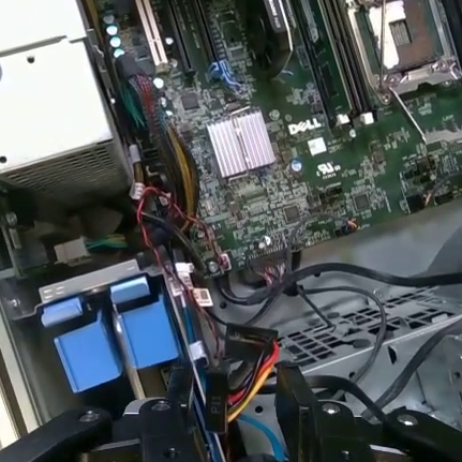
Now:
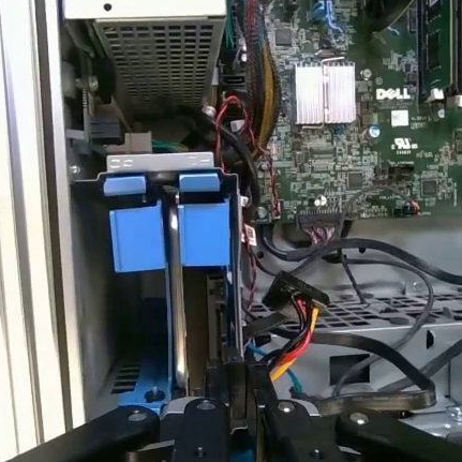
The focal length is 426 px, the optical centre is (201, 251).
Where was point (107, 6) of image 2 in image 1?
[2, 159]
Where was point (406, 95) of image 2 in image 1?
[317, 124]
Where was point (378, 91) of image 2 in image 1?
[290, 127]
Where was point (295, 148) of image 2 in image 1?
[228, 199]
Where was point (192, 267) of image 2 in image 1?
[143, 368]
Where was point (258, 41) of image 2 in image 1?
[161, 125]
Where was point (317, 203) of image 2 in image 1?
[262, 245]
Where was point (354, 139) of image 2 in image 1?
[280, 176]
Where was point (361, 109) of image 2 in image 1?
[279, 147]
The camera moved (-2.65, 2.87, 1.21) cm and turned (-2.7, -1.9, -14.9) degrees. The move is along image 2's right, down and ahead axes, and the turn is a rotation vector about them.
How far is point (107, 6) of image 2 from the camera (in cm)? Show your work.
Same point in image 1: (2, 159)
Lens distortion: small
Without the rotation = (2, 159) rotated by (2.7, 1.9, 14.9) degrees = (49, 93)
Disparity in y = 93 - 6 = 87 px
Pixels from centre = 93 - 251 = -158 px
Depth = (focal length * move down - pixels from centre * move ahead) / disparity = (426 * 2.87 - (-158) * 1.21) / 87 = (1222.62 - (-191.18)) / 87 = 1413.8 / 87 = 16.3 cm
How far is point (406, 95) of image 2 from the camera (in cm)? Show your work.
Same point in image 1: (317, 124)
Lens distortion: small
Without the rotation = (317, 124) rotated by (2.7, 1.9, 14.9) degrees = (366, 138)
Disparity in y = 138 - 95 = 43 px
Pixels from centre = 138 - 251 = -113 px
Depth = (focal length * move down - pixels from centre * move ahead) / disparity = (426 * 2.87 - (-113) * 1.21) / 43 = (1222.62 - (-136.73)) / 43 = 1359.35 / 43 = 31.6 cm
